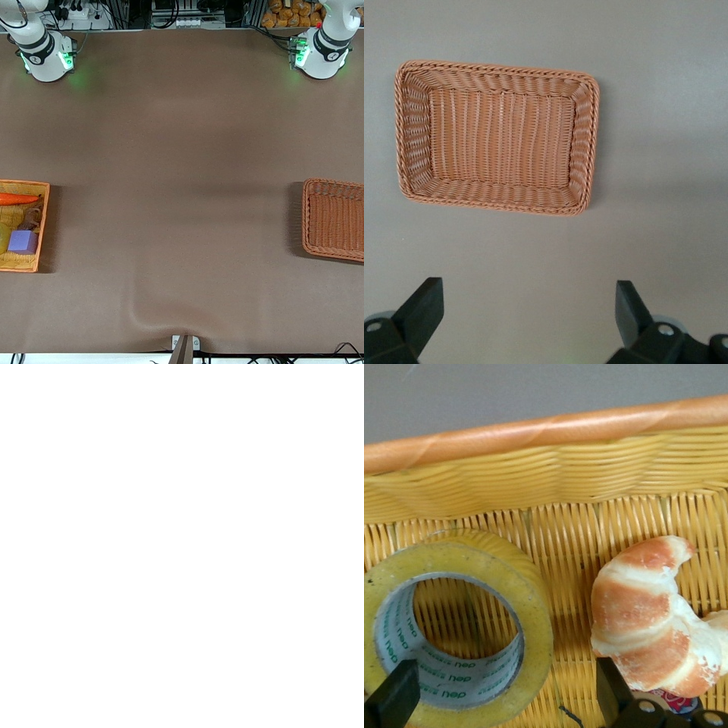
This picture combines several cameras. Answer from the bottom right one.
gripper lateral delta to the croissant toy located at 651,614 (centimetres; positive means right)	7.6
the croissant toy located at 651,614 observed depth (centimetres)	15.8
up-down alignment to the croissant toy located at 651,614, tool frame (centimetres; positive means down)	-2.8
